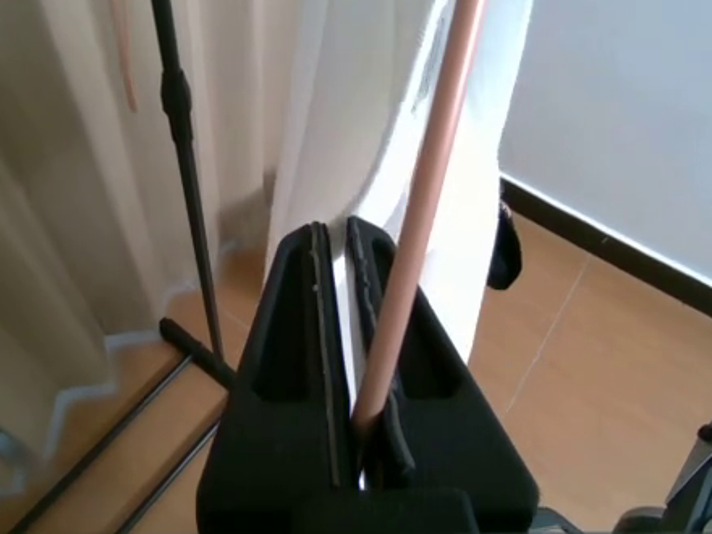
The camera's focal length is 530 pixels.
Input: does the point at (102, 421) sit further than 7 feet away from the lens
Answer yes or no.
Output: no
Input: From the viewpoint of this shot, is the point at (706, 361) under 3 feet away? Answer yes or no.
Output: no
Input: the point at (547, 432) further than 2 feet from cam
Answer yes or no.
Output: yes
